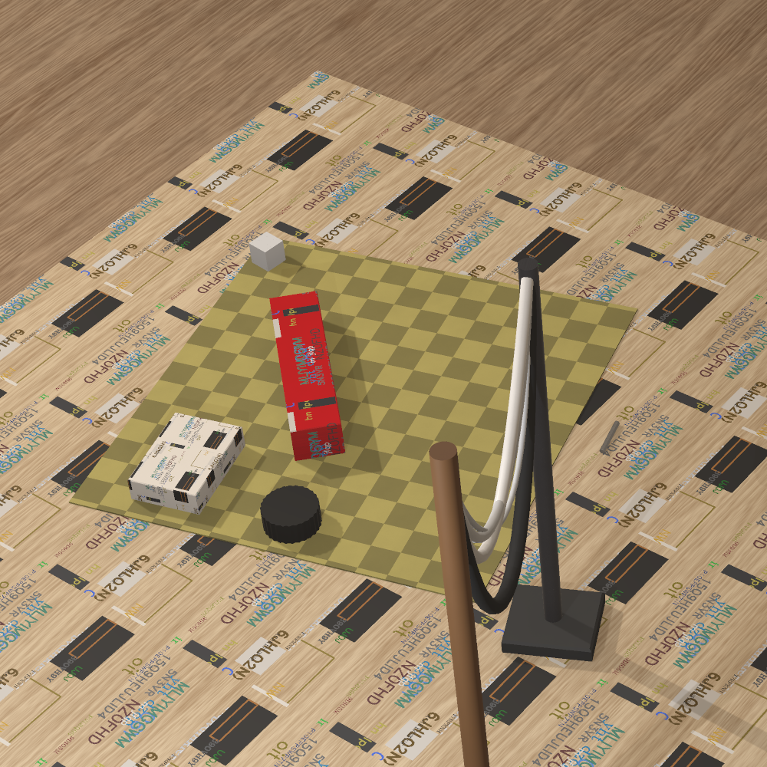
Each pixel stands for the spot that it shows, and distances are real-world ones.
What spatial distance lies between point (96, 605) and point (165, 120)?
1831mm

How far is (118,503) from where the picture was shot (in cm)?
217.2

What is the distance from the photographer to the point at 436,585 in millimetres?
2057

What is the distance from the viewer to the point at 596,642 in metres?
1.989

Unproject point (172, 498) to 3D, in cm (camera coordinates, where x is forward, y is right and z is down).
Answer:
(215.1, -18.5, 10.2)

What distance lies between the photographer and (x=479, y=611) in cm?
203.1

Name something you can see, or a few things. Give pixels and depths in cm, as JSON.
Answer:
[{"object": "cap", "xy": [291, 514], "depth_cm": 211.0}, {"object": "box", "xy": [307, 376], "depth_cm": 222.4}]

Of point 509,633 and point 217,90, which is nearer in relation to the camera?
point 509,633

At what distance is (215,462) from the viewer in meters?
2.166

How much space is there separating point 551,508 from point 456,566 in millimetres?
346

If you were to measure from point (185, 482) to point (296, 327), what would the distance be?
8.35 inches

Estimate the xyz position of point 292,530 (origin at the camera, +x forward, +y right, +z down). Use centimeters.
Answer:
(210.3, -7.8, 12.7)

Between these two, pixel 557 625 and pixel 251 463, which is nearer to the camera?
pixel 557 625

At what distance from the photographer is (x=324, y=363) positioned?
223.5 cm

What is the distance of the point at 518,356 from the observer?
5.762 ft

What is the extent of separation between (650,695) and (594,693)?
45 millimetres

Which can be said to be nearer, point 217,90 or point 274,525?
point 274,525

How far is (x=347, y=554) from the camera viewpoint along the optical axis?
2.096 meters
